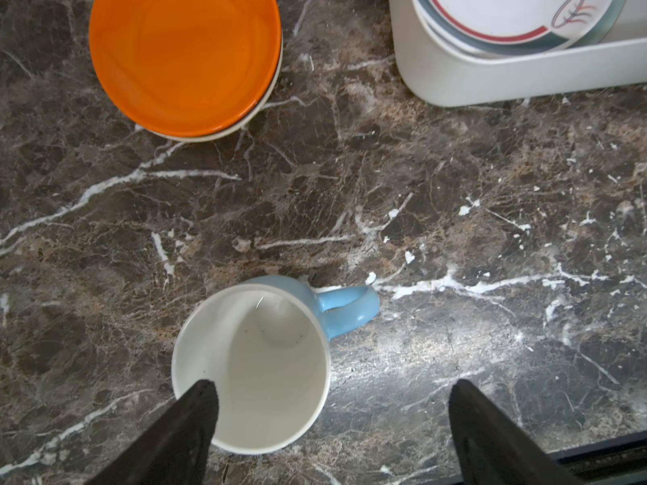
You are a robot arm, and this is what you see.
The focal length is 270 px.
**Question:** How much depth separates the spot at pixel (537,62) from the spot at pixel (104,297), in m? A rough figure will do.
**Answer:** 0.09 metres.

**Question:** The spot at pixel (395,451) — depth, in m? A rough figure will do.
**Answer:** 0.24 metres.

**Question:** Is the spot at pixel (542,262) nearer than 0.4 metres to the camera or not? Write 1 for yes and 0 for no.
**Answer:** 1

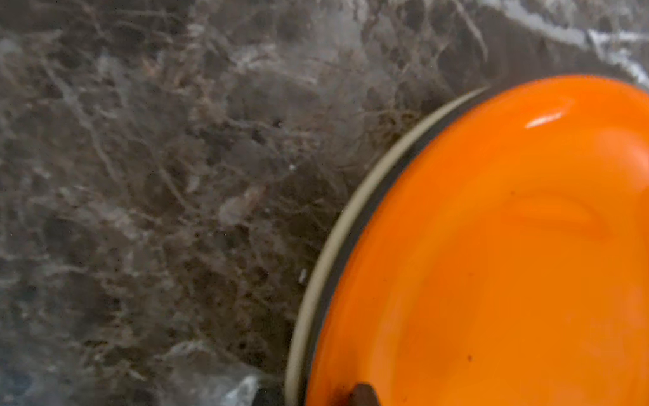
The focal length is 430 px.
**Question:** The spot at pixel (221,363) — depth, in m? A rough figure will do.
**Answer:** 0.11 metres.

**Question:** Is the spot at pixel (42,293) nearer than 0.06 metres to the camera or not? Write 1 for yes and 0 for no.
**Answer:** 0

